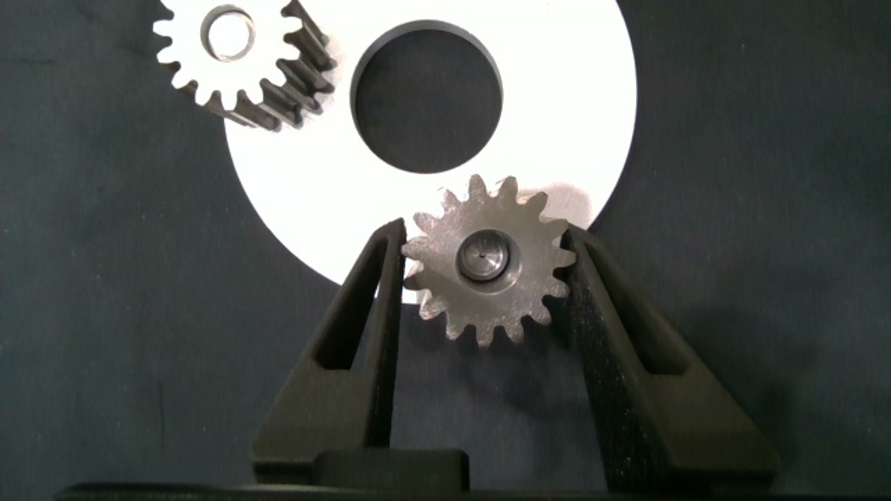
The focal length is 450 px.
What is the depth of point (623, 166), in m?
0.149
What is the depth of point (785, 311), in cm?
15.7
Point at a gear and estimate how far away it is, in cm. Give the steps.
Location: (487, 252)
Edge pixels: (421, 302), (559, 220)
Apparent size = sqrt((559 - 421)^2 + (302 - 220)^2) = 161 px
Actual size ≈ 3.9 cm
Distance = focal length * actual size / apparent size = 450 * 3.9 / 161 = 10.9 cm
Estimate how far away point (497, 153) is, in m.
0.150
